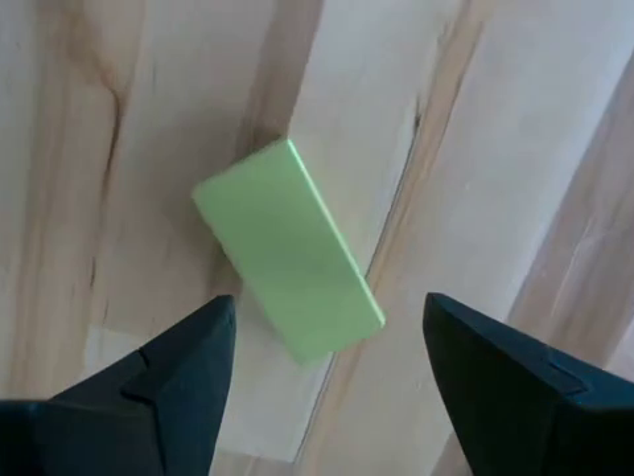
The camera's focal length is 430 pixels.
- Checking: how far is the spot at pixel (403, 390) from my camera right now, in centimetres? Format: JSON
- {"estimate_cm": 15.1}
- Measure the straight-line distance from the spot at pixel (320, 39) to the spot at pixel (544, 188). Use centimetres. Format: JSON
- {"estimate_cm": 8.1}
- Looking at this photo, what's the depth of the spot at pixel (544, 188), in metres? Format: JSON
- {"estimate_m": 0.135}
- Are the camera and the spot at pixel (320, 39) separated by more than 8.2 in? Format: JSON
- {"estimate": false}
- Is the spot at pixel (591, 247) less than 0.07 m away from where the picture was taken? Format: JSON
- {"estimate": false}
